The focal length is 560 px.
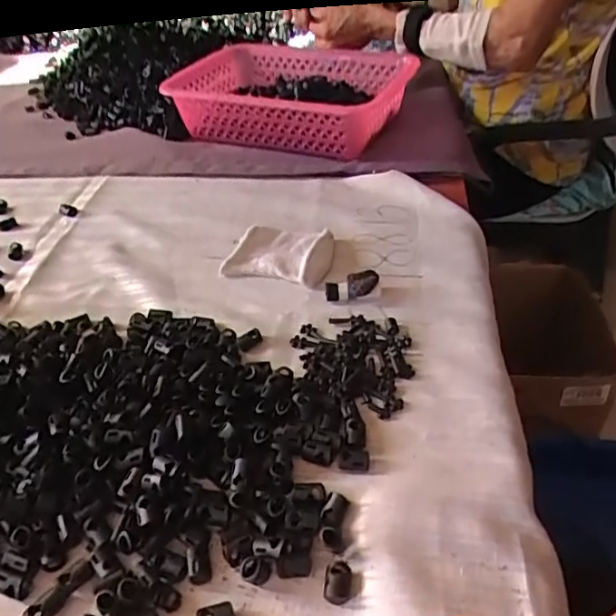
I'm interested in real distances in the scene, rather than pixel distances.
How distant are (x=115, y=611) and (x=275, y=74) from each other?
2.132 ft

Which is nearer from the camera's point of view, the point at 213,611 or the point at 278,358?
the point at 213,611

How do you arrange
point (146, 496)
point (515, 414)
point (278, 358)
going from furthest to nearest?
point (278, 358)
point (515, 414)
point (146, 496)

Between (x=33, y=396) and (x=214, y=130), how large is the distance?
415 millimetres

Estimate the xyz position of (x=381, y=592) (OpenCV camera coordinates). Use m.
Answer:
(0.039, 0.152, 0.297)

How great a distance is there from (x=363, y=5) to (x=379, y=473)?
1.756 feet

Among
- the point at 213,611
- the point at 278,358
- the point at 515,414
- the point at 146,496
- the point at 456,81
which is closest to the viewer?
the point at 213,611

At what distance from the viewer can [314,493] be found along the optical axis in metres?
0.34

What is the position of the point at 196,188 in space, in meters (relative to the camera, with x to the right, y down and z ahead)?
(-0.126, -0.135, 0.629)

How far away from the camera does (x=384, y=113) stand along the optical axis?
1.934 feet

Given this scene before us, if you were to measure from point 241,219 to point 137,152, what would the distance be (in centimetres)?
19.8

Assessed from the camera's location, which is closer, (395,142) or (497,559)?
(497,559)

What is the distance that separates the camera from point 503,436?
0.36 m

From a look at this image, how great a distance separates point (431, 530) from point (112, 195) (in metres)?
0.50

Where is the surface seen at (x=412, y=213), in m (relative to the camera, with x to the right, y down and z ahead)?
(0.097, -0.088, 0.522)

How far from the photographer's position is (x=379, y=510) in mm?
326

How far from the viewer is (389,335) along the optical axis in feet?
1.42

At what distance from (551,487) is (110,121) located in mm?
726

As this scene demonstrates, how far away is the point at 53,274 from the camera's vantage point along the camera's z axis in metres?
0.53

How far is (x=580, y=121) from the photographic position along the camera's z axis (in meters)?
0.59

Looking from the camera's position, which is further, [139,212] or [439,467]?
[139,212]

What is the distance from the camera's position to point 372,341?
0.43m

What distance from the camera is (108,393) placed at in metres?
0.38
